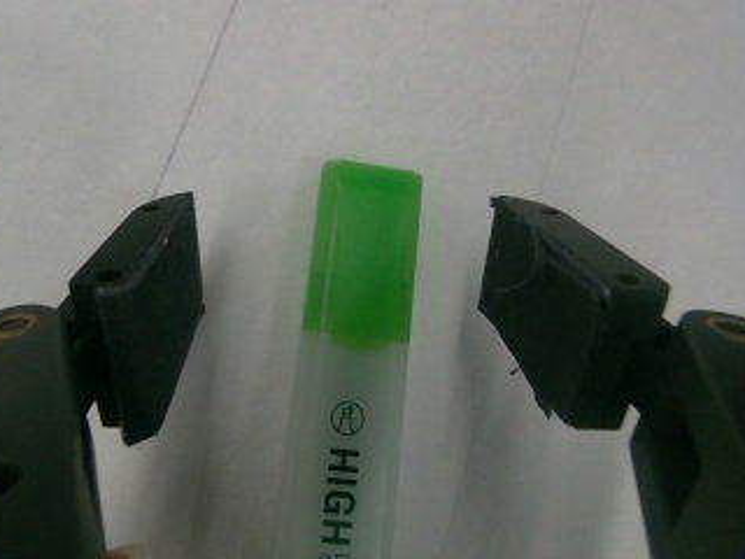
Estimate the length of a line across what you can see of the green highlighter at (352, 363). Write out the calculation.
Real size ≈ 2.3 cm
Edges: (299, 358), (406, 369)
Apparent size = √((406 - 299)² + (369 - 358)²) = 108 px
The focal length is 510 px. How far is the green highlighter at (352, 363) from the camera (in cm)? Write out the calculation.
Depth = focal length · real size / apparent size = 510 · 2.3 / 108 = 10.9 cm
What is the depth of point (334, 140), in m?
0.125
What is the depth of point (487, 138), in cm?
13.0
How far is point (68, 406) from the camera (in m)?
0.061
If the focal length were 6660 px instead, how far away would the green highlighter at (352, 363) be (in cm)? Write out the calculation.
Depth = focal length · real size / apparent size = 6660 · 2.3 / 108 = 141.8 cm
